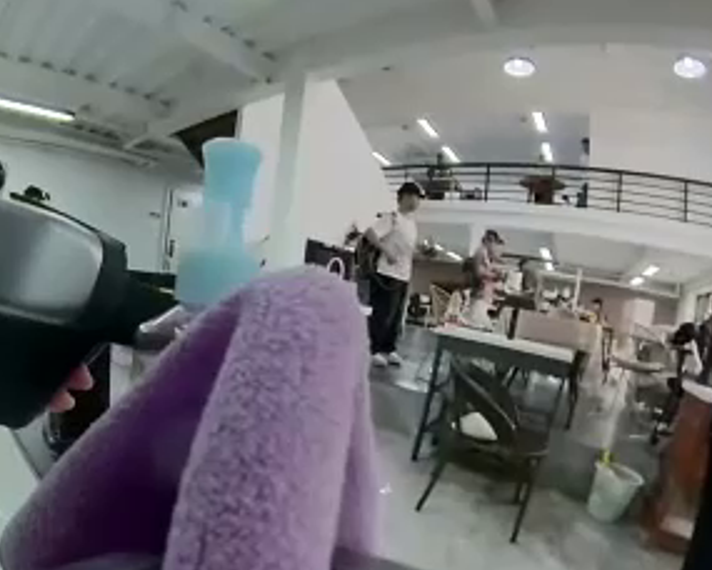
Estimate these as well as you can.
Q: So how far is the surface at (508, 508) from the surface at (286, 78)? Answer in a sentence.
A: Between the surface at (508, 508) and the surface at (286, 78), the distance is 134.6 inches.
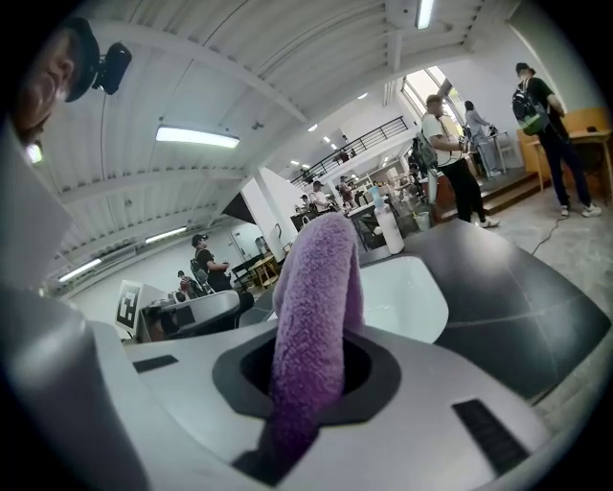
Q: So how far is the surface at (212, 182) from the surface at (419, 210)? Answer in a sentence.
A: Between the surface at (212, 182) and the surface at (419, 210), the distance is 174.1 inches.
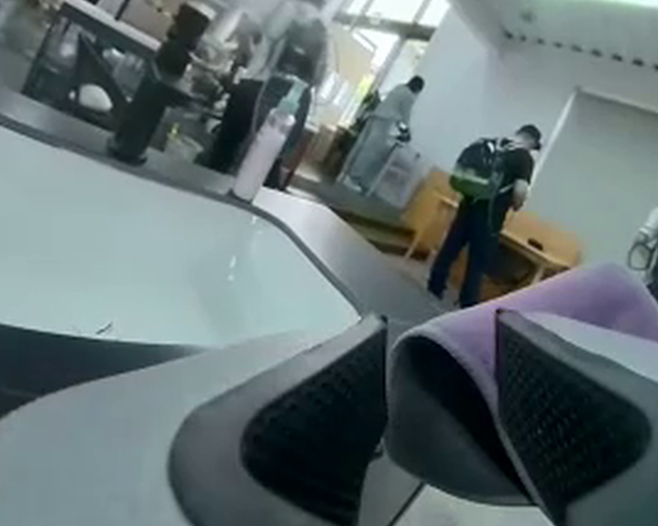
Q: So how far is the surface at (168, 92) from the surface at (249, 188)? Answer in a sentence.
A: Between the surface at (168, 92) and the surface at (249, 188), the distance is 7.2 inches.
